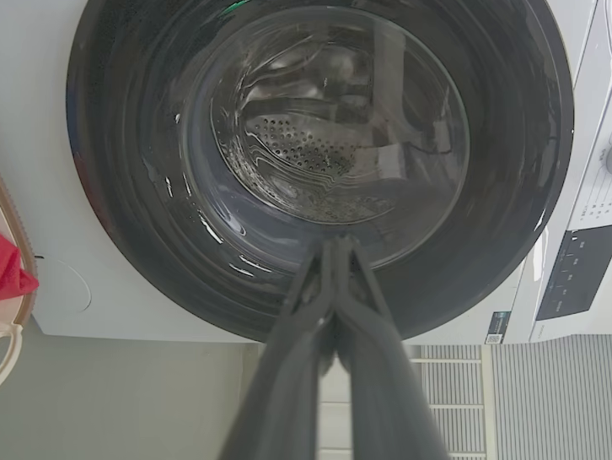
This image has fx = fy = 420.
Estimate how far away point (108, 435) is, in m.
0.835
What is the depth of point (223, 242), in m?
0.490
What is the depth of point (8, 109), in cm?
43.0
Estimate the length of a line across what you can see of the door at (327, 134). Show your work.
Real size ≈ 48.4 cm
Opposite edges: (70, 134), (571, 134)
Size in the image = 571 - 70 = 501 px
